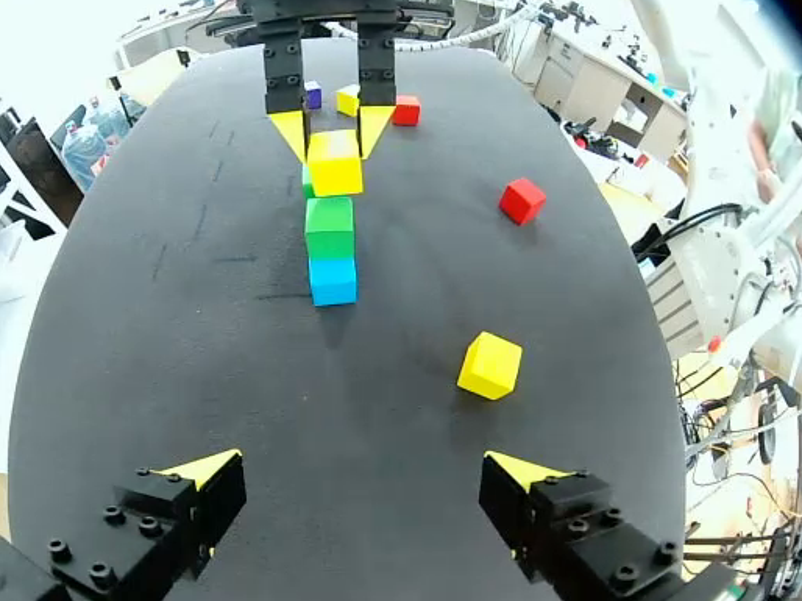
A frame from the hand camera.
[request] Direction check: does moving the yellow cube near column 490, row 369 to the blue cube near column 331, row 275 mean going left or right in the image?
[reply] left
[request] Does the green cube near column 326, row 213 appear to the left or to the right of the yellow cube near column 490, row 369 in the frame?
[reply] left
[request] For the blue cube near column 331, row 275 to end up at the red cube near column 521, row 203, does it shift right or left?
[reply] right
[request] As the frame is displayed, does the yellow cube near column 490, row 369 sit down or up from the green cube near column 326, row 213?
[reply] down
[request] Is the blue cube near column 331, row 275 narrow enough for gripper fingers that max out at 5cm? True or false?
[reply] true
[request] To get the blue cube near column 331, row 275 to the yellow cube near column 490, row 369, which way does it have to go in the frame: down or up?
[reply] down
[request] Which direction on screen, down or up, brings the red cube near column 521, row 203 to the yellow cube near column 490, row 369?
[reply] down
